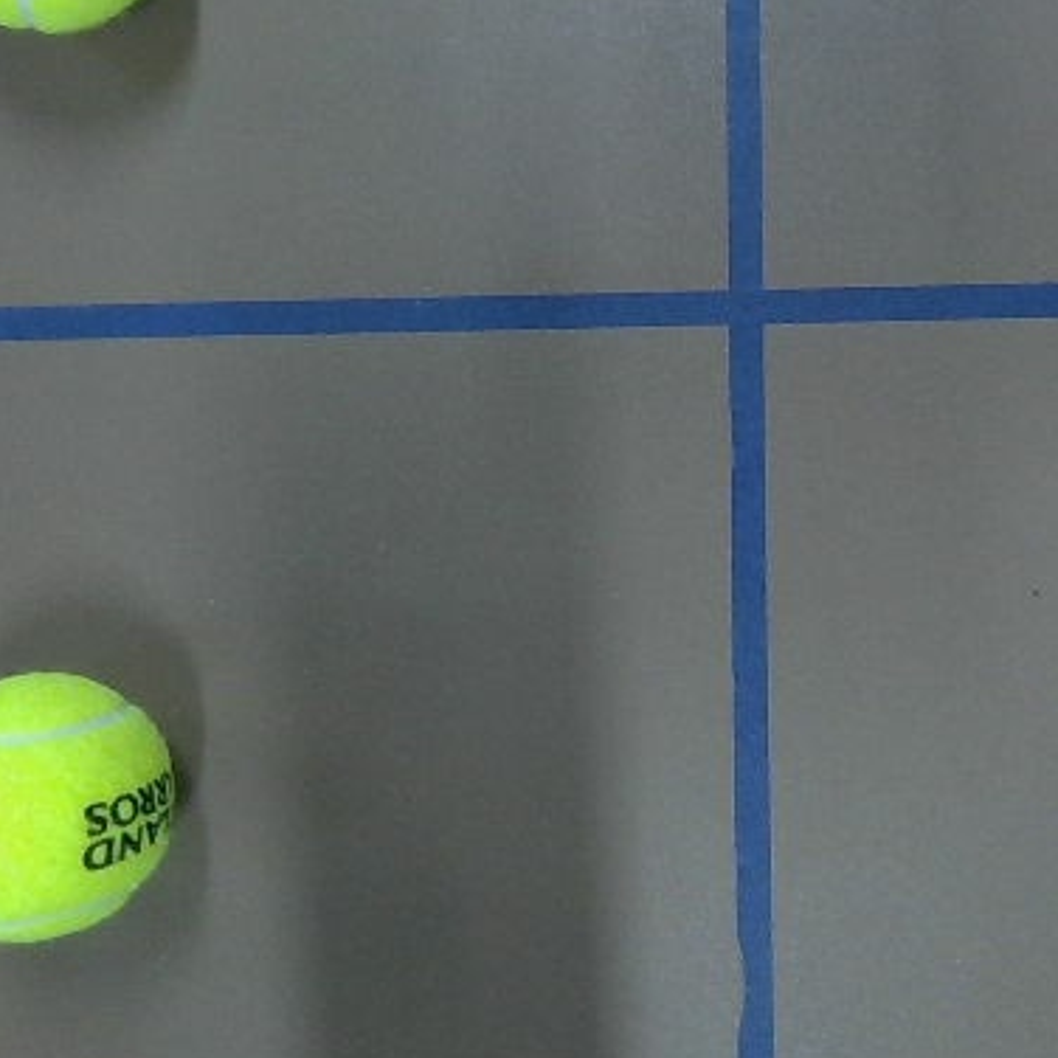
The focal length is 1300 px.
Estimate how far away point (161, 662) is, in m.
0.381
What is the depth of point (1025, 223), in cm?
37.7
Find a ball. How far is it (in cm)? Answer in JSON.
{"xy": [37, 794], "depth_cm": 31.9}
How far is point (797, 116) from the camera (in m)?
0.380
